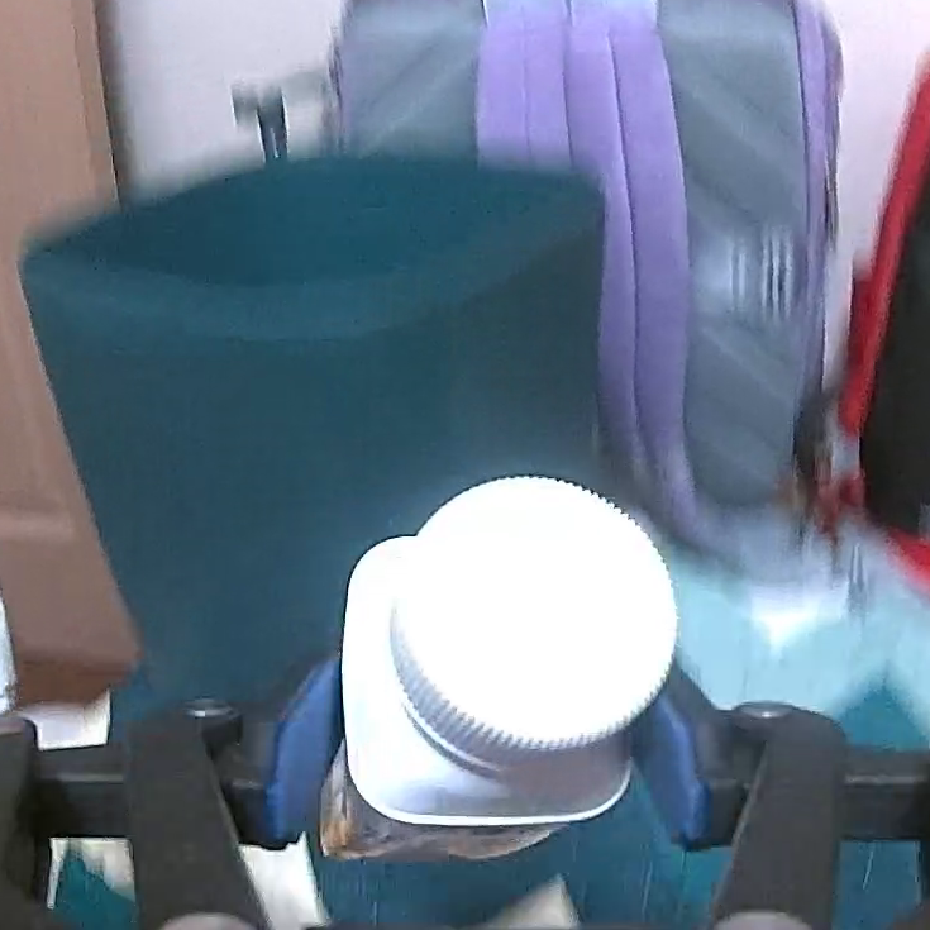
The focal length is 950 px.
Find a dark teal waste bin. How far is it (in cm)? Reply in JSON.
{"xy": [287, 359], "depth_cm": 29.3}
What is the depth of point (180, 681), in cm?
44.0
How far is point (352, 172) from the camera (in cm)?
50.7
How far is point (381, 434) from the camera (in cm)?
31.1
